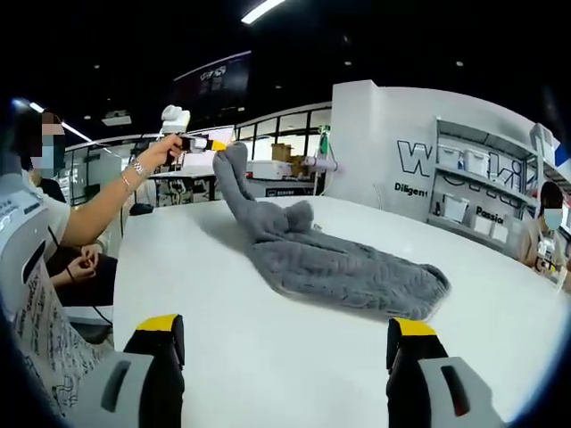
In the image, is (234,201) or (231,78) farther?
(231,78)

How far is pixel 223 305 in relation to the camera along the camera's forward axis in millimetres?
209

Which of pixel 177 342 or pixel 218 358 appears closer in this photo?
pixel 177 342

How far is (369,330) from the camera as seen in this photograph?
18.3 cm

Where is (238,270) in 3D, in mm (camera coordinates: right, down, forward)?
(-76, 67, 292)

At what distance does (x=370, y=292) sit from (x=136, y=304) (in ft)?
1.039

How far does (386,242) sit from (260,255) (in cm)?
37.2

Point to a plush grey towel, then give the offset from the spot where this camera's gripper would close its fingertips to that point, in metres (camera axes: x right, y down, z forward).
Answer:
(339, 267), offset (0.073, 0.006, 0.154)

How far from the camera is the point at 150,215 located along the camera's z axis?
1.725 ft

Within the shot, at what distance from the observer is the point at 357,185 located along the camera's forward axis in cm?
283.7

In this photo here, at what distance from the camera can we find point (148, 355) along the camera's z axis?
5.1 cm

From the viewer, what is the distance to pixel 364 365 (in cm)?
13.6

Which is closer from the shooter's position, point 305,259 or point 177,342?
point 177,342

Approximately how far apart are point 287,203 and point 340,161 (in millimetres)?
2465

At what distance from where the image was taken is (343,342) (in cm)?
16.7

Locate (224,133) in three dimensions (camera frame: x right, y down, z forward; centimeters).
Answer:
(-32.4, -50.5, 86.6)

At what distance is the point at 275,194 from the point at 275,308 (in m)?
2.463

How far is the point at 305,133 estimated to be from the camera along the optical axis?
13.914 feet
